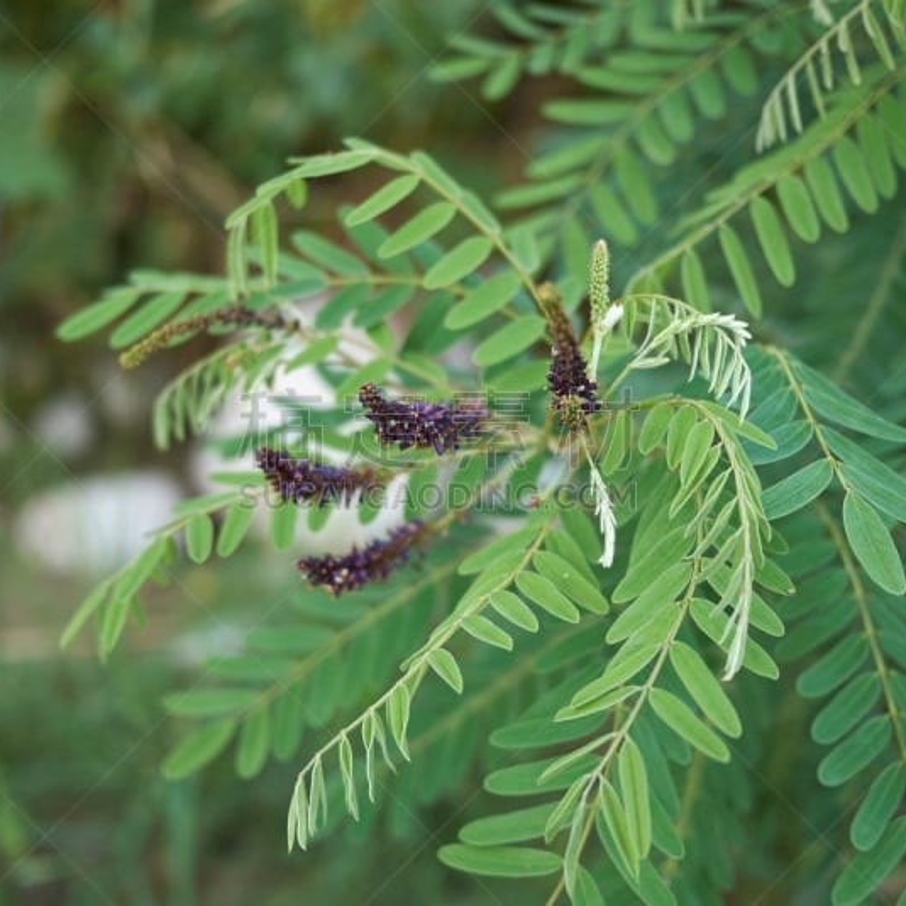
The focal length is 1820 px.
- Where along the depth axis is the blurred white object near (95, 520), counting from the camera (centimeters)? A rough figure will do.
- I'd estimate 142 centimeters.
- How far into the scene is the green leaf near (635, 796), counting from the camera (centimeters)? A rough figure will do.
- It's 51 centimeters away.
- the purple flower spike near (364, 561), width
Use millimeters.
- That'd be about 12 millimeters.
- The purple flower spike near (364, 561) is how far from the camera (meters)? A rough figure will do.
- 0.59 meters or so.
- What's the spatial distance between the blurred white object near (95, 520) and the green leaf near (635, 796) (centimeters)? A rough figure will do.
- Around 96 centimeters.
